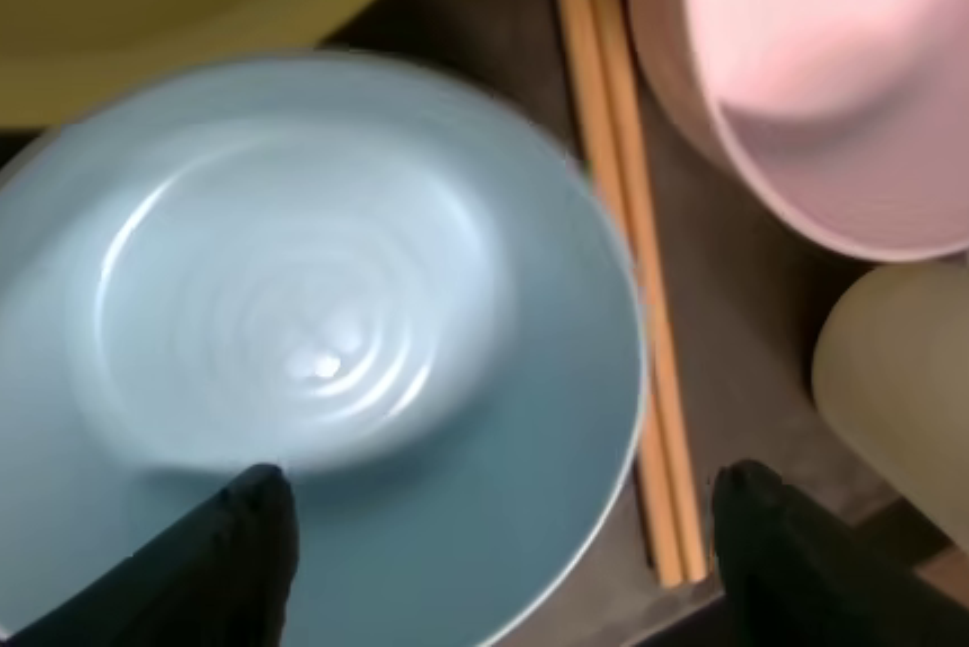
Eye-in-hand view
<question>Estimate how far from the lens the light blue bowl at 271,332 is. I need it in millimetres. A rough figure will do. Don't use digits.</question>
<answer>One hundred sixty-four millimetres</answer>
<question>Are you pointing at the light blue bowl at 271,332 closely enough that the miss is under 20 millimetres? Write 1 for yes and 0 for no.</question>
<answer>0</answer>
